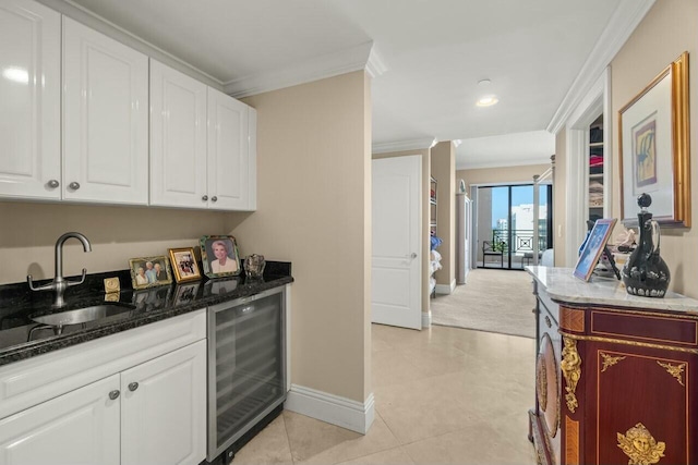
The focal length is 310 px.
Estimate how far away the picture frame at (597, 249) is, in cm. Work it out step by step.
Edge pixels: (609, 218), (577, 278)
Actual size ≈ 32.1 cm
Size in pixels = √((609 - 577)² + (278 - 218)²) = 68 px
Distance = focal length · actual size / size in pixels = 310 · 32.1 / 68 = 146.3 cm
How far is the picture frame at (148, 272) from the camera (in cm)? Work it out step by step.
Edge pixels: (130, 274), (170, 269)
Actual size ≈ 24.7 cm
Size in pixels = √((170 - 130)² + (274 - 269)²) = 40 px
Distance = focal length · actual size / size in pixels = 310 · 24.7 / 40 = 191.4 cm
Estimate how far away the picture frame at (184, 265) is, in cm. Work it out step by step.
Edge pixels: (179, 247), (188, 281)
Actual size ≈ 24.0 cm
Size in pixels = √((188 - 179)² + (281 - 247)²) = 35 px
Distance = focal length · actual size / size in pixels = 310 · 24.0 / 35 = 212.6 cm
